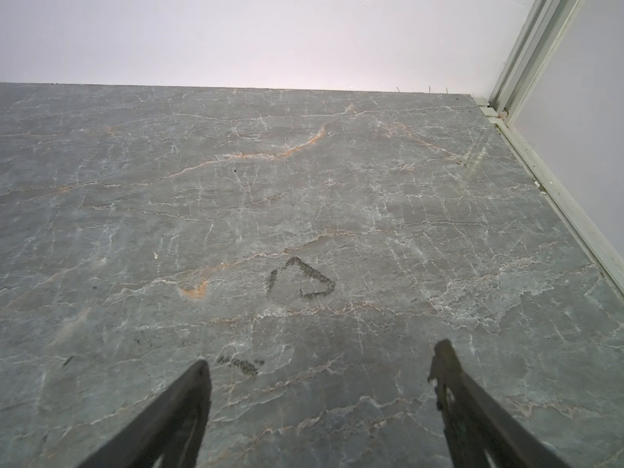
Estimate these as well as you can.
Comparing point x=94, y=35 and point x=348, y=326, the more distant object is point x=94, y=35.
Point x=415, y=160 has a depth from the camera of 27.7 cm.
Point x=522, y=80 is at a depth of 35.1 cm.
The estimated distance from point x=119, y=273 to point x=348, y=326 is 17.0 cm.
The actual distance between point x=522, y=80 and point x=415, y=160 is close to 23.8 cm.
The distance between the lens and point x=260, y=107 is 34.6 cm.
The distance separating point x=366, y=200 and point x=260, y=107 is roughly 20.2 cm.
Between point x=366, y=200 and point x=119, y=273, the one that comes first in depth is point x=119, y=273.
